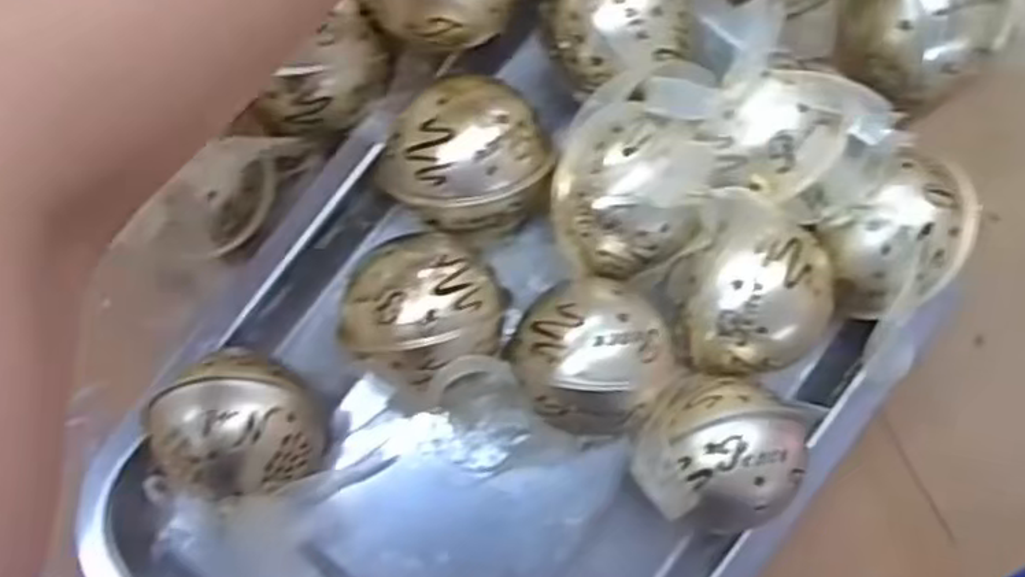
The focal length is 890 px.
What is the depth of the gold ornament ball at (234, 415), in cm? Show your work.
Edges: (143, 424), (327, 424)
Real size: about 6.3 cm
Size in pixels = 327 - 143 = 184 px
Distance from the camera = focal length * real size / size in pixels = 890 * 6.3 / 184 = 30.5 cm
